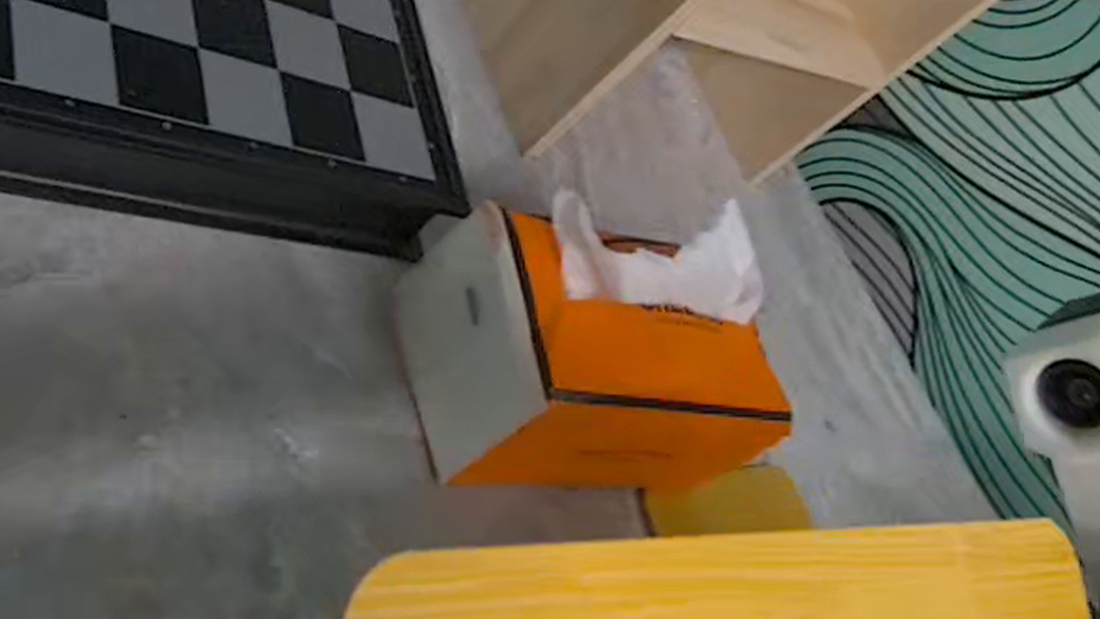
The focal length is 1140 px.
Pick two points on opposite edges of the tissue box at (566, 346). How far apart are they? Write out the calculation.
Real size ≈ 15.8 cm
Edges: (401, 343), (762, 350)
Size in the image = √((762 − 401)² + (350 − 343)²) = 361 px
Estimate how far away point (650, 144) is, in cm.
69.2
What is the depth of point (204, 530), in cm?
38.4
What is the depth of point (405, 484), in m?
0.449
